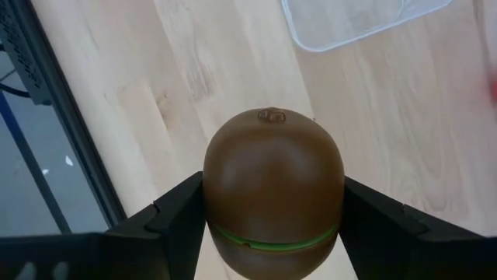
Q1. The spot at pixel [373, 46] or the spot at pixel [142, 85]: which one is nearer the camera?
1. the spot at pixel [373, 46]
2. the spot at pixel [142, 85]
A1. 1. the spot at pixel [373, 46]

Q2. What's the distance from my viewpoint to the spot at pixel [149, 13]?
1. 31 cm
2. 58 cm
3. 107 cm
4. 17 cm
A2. 1. 31 cm

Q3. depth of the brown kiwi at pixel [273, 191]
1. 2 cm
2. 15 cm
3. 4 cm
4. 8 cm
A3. 4. 8 cm

